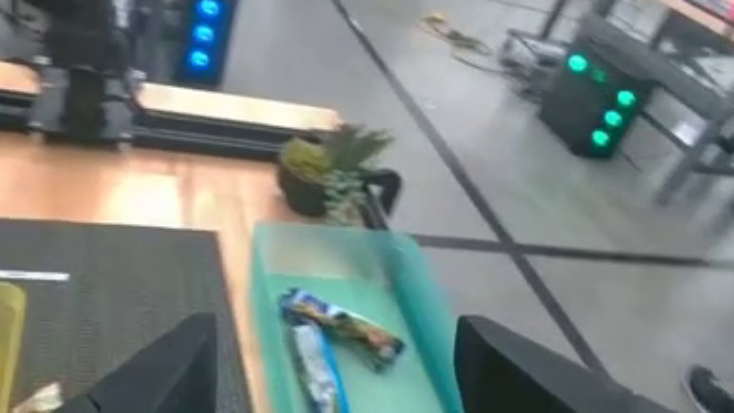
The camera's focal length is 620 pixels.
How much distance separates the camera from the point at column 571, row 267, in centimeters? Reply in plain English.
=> The depth of the point at column 571, row 267 is 258.1 cm.
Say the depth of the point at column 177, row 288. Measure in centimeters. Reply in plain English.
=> The point at column 177, row 288 is at a depth of 60.2 cm.
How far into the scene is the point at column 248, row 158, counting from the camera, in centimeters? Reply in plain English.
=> Measured from the camera, the point at column 248, row 158 is 83.9 cm away.
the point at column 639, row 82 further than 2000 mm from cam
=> Yes
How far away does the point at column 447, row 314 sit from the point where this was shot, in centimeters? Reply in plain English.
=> Seen from the camera, the point at column 447, row 314 lies at a depth of 61.7 cm.
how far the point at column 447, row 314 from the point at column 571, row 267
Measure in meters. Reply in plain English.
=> The point at column 571, row 267 lies at a distance from the point at column 447, row 314 of about 2.099 m.
